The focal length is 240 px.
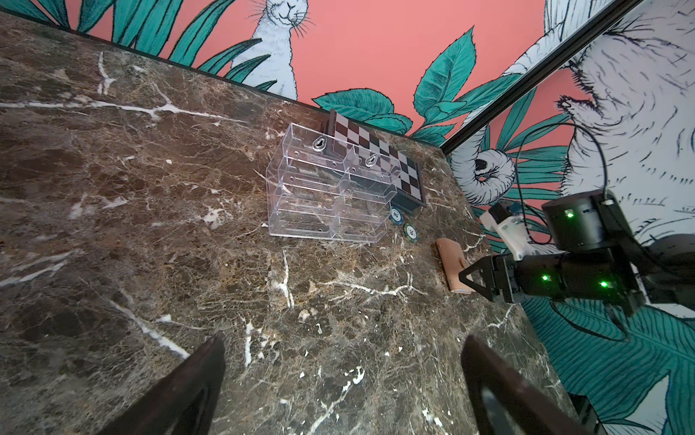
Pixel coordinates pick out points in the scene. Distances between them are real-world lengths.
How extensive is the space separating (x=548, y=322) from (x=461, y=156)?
1.687 feet

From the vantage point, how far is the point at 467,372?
90mm

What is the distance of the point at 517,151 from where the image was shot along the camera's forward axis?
71.7cm

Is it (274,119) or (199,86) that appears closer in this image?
(199,86)

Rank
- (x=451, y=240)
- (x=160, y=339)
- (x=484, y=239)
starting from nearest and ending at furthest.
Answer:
(x=160, y=339), (x=451, y=240), (x=484, y=239)

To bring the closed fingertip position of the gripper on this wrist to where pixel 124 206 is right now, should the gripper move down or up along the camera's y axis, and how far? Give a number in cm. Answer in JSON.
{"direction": "up", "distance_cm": 5.5}

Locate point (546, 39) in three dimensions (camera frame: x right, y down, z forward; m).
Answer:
(0.514, -0.395, 0.604)

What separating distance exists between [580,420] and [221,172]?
2.817ft

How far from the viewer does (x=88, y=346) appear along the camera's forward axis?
7.81 inches

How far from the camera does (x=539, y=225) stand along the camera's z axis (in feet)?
2.200

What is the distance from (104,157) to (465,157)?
0.901m

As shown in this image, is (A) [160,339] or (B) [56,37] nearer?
(A) [160,339]

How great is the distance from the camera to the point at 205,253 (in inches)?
10.92

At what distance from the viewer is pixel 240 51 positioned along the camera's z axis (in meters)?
0.419

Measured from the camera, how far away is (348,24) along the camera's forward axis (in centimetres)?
43.8

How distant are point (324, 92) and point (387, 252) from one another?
353 millimetres

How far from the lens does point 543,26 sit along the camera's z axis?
56.9 cm

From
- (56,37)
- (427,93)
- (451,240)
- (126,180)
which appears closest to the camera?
(126,180)

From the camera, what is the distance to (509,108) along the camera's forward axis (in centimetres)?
73.6

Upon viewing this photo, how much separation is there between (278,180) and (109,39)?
0.317 meters

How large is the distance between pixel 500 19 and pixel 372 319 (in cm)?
63.0

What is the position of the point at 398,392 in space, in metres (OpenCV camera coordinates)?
(0.078, 0.228, 0.326)

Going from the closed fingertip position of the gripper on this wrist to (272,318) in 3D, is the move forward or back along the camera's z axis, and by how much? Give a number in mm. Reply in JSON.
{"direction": "forward", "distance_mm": 191}

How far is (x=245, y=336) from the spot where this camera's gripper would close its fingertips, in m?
0.210

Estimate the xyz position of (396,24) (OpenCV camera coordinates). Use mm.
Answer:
(108, -330, 463)

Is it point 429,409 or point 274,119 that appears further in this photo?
point 274,119

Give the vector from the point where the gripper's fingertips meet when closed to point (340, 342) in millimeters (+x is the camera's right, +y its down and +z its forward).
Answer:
(0, 109, 221)
